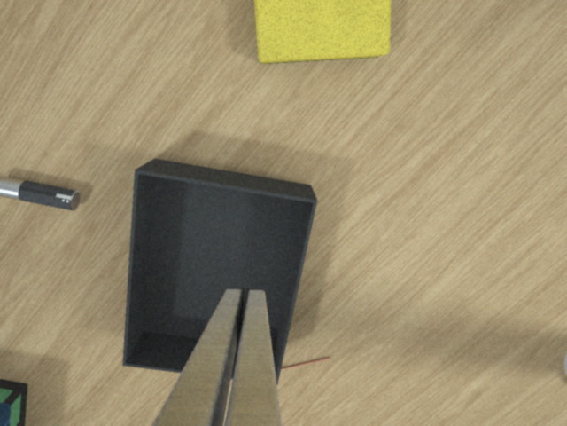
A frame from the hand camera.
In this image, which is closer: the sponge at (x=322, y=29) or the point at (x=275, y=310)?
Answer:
the sponge at (x=322, y=29)
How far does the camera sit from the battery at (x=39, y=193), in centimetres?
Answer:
32cm
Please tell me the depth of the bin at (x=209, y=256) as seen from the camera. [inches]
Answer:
14in
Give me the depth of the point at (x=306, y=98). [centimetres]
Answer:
32cm
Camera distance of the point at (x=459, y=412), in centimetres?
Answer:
44cm
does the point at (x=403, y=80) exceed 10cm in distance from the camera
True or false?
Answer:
true
